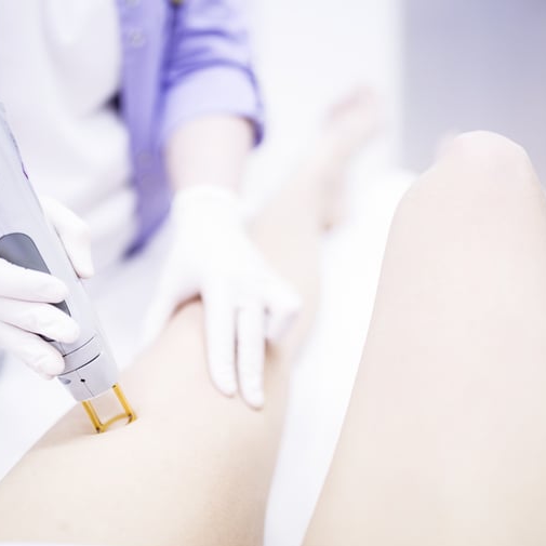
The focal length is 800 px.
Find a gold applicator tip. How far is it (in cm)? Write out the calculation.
Pixel: (115, 418)
Edge pixels: (89, 418), (131, 407)
Apparent size = √((131 − 89)² + (418 − 407)²) = 43 px
Actual size ≈ 2.9 cm
Distance from the camera = focal length × actual size / apparent size = 800 × 2.9 / 43 = 54.0 cm
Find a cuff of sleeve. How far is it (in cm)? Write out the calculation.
Pixel: (212, 98)
Edge pixels: (165, 104), (257, 94)
Apparent size = √((257 − 165)² + (104 − 94)²) = 93 px
Actual size ≈ 10.1 cm
Distance from the camera = focal length × actual size / apparent size = 800 × 10.1 / 93 = 86.9 cm
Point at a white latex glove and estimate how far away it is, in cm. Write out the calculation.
Pixel: (224, 289)
Edge pixels: (191, 187), (261, 405)
Apparent size = √((261 − 191)² + (405 − 187)²) = 229 px
Actual size ≈ 19.2 cm
Distance from the camera = focal length × actual size / apparent size = 800 × 19.2 / 229 = 67.1 cm
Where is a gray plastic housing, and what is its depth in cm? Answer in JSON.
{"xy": [17, 229], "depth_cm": 44.1}
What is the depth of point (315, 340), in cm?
72.6
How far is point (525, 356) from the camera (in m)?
0.43
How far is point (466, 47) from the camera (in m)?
0.98
